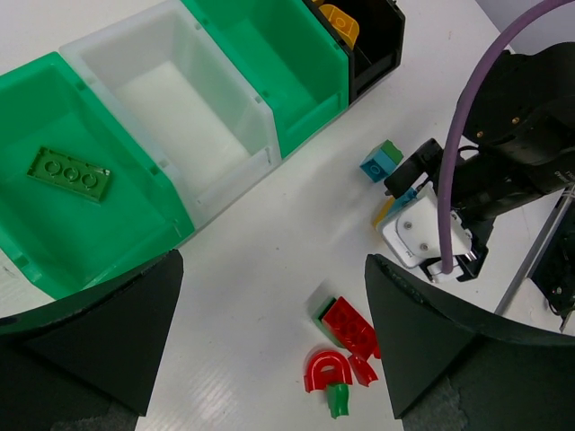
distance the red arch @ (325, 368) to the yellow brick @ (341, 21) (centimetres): 41.9
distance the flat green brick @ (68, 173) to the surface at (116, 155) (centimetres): 4.6
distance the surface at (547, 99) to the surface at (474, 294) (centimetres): 35.7
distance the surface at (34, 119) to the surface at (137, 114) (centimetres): 9.2
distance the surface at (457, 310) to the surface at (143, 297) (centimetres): 9.1
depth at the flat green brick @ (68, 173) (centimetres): 32.5
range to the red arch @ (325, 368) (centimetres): 37.9
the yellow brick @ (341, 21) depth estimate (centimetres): 44.5
